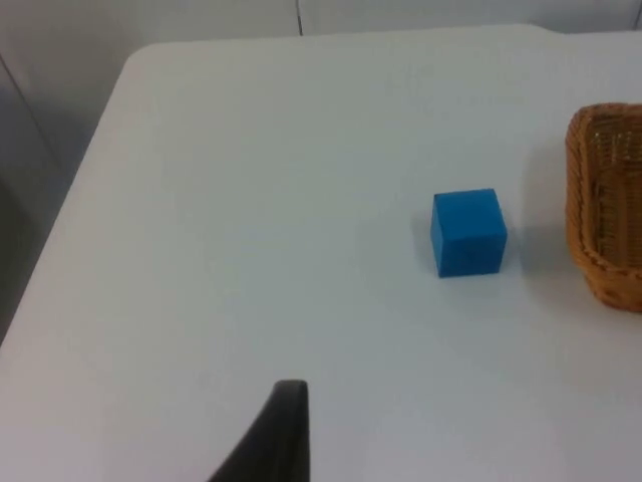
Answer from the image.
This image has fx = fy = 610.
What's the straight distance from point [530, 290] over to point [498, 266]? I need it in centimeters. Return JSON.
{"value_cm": 3.1}
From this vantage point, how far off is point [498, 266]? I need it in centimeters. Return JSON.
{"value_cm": 49.7}
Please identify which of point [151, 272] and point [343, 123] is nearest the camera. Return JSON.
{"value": "point [151, 272]"}
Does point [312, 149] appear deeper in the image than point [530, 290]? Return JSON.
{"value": true}
